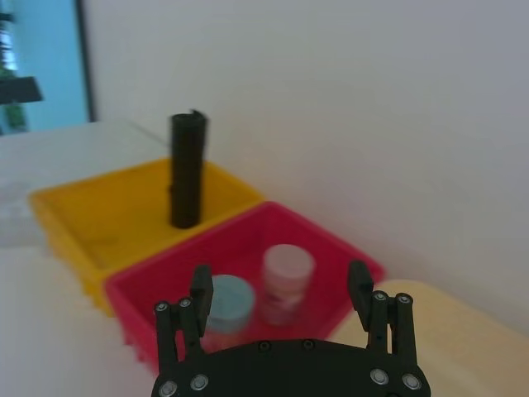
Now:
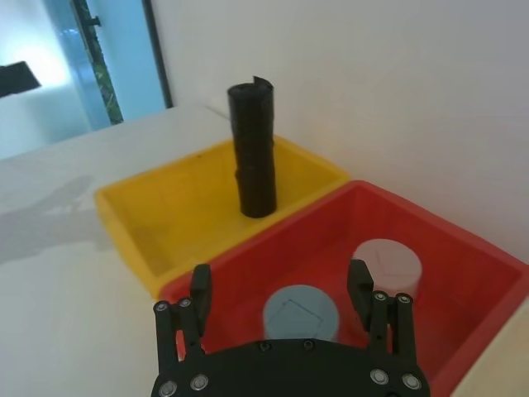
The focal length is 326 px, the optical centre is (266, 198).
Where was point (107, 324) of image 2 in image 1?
out of view
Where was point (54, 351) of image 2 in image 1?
out of view
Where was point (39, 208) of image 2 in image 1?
out of view
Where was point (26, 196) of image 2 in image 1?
out of view
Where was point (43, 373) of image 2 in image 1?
out of view
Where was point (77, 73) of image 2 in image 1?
out of view
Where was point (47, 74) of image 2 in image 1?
out of view
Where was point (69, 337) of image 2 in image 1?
out of view
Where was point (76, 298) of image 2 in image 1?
out of view
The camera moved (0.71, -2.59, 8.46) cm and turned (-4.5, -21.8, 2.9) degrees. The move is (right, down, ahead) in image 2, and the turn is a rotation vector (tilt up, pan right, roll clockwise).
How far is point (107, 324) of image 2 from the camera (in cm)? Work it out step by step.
Match in image 1: out of view, so can't triangulate
Depth ≈ 30.9 cm
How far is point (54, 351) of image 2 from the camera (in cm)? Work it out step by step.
Match in image 1: out of view, so can't triangulate
Depth ≈ 29.2 cm
